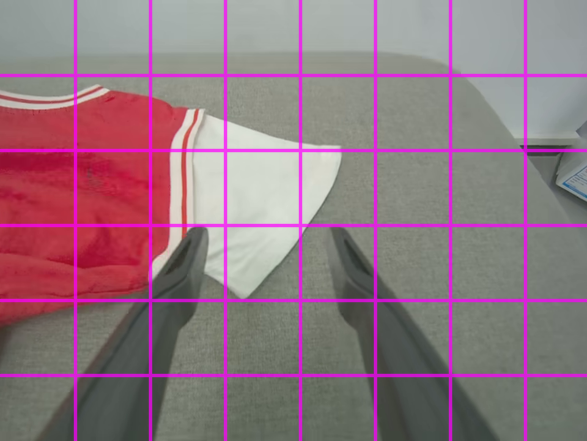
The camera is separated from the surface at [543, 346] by 192mm.
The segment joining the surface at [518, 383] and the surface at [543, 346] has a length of 34mm.
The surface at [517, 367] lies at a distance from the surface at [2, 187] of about 347mm.
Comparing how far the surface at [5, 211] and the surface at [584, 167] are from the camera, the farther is the surface at [584, 167].
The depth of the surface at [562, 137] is 752mm.
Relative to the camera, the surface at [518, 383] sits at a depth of 178mm.
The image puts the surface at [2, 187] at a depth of 180mm.
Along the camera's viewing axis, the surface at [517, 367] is 182mm out.
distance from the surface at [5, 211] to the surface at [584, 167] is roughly 958mm
